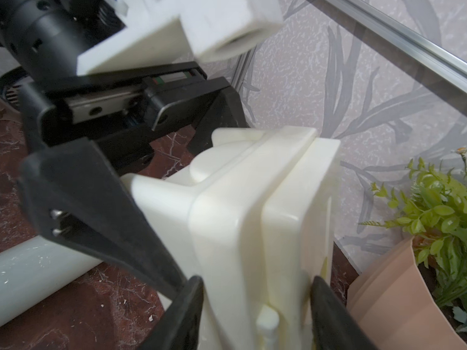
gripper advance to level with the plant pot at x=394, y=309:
13.1 cm
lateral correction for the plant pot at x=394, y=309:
right
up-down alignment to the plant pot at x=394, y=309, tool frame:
down by 23.4 cm
